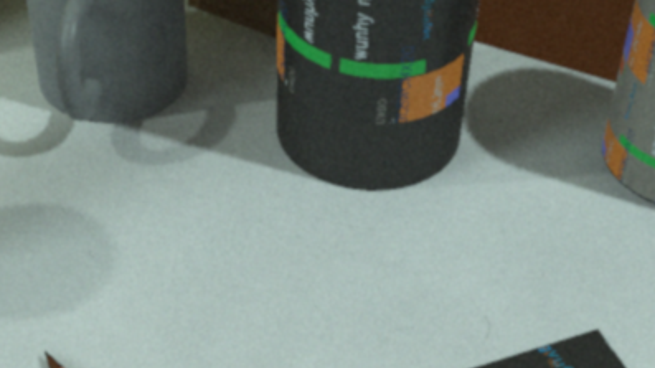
In this image, the depth of the spot at (22, 55) is roughly 689 millimetres.
The distance from the camera to the spot at (446, 70) is 593 millimetres.
Between the spot at (479, 329) and the spot at (187, 50), the lens is nearest to the spot at (479, 329).
